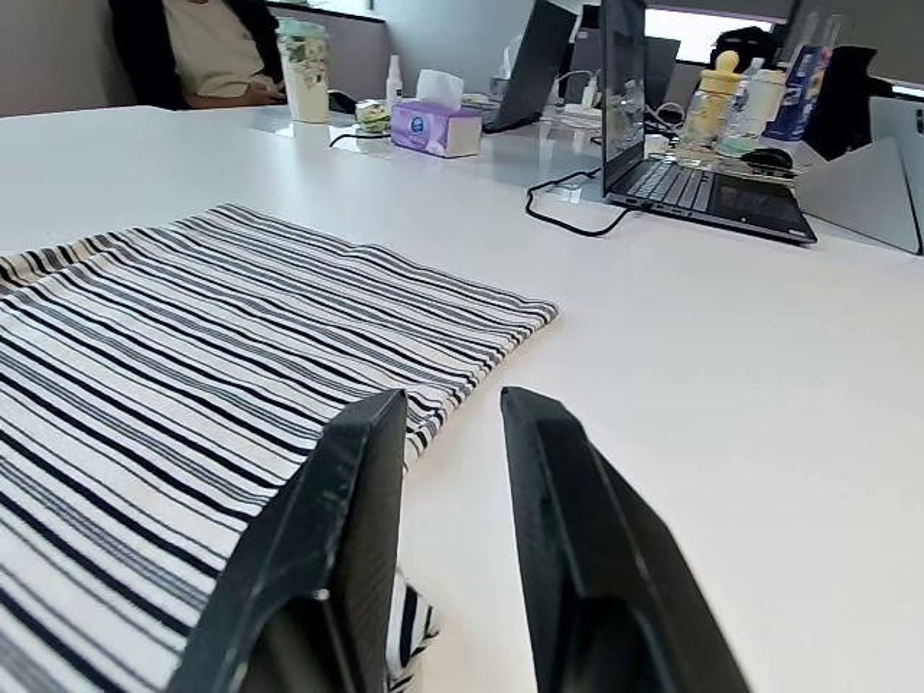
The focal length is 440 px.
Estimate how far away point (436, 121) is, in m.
0.69
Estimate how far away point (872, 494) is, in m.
0.21
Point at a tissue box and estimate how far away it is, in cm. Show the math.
Position in the image: (425, 126)
Edges: (391, 120), (480, 139)
Apparent size = √((480 − 391)² + (139 − 120)²) = 91 px
Real size ≈ 15.0 cm
Distance from the camera = focal length × real size ÷ apparent size = 440 × 15.0 ÷ 91 = 72.5 cm
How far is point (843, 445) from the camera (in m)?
0.24
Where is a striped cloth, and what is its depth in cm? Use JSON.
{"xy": [181, 357], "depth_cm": 23.7}
